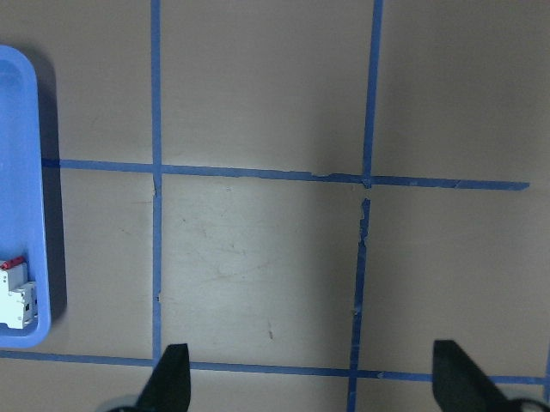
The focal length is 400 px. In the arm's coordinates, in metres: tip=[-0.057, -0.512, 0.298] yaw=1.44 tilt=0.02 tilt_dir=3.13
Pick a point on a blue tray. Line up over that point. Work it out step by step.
Blue tray: at (21, 203)
Where the gripper would land: (290, 231)
Offset right in the image ≈ -0.310 m
Offset up in the image ≈ 0.040 m
Image right, in the arm's axes = (cos(yaw), sin(yaw)) = (cos(1.44), sin(1.44)) = (0.130, 0.991)
Image up, in the arm's axes = (-sin(yaw), cos(yaw)) = (-0.991, 0.130)
Move = offset right × image right + offset up × image up = -0.310 × (0.130, 0.991) + 0.040 × (-0.991, 0.130) = (-0.080, -0.302) m
New position = tip + move = (-0.057, -0.512) + (-0.080, -0.302) = (-0.137, -0.814) m
Distance to move = √((-0.080)² + (-0.302)²) = 0.312 m
Lined up before moving (within 0.02 m)? 0.312 ≥ 0.02, so no
